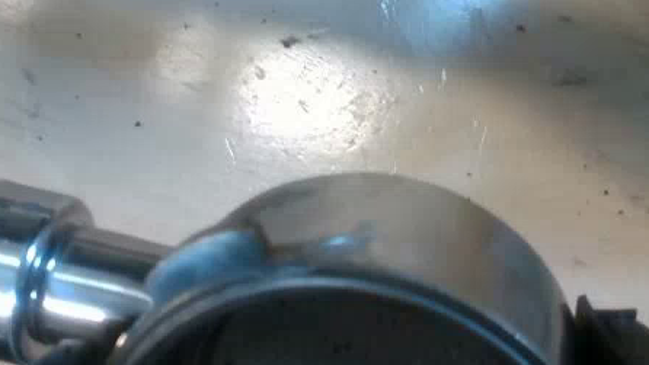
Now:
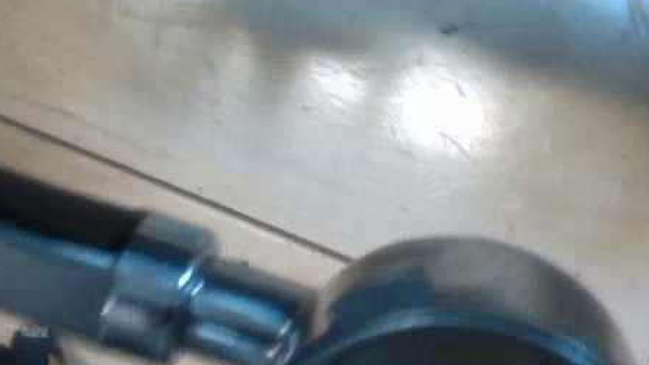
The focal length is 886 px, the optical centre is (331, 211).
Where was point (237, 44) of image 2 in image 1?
[59, 51]
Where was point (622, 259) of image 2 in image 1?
hidden
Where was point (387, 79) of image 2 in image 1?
[226, 93]
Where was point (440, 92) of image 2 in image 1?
[283, 109]
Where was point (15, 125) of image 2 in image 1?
out of view
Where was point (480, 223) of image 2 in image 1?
hidden
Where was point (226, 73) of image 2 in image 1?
[48, 84]
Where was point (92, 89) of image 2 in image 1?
out of view
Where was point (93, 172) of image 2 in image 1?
out of view
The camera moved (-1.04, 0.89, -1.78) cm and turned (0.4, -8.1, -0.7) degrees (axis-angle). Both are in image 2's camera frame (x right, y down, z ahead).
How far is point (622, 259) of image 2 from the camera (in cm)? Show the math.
In image 1: hidden, so can't triangulate
Depth ≈ 26.0 cm
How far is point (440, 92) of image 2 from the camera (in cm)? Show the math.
In image 1: (283, 109)
Lens distortion: small
Corrected for the turn = (283, 109) rotated by (-0.4, 8.1, 0.7) degrees = (410, 115)
Shift in x = 410 - 440 = -30 px
Pixels from centre = 410 - 331 = 79 px
Depth = (focal length · move right - pixels from centre · move ahead) / shift = (886 · (-1.04) - 79 · (-1.78)) / (-30) = (-921.44 - (-140.62)) / (-30) = -780.82 / (-30) = 26.0 cm
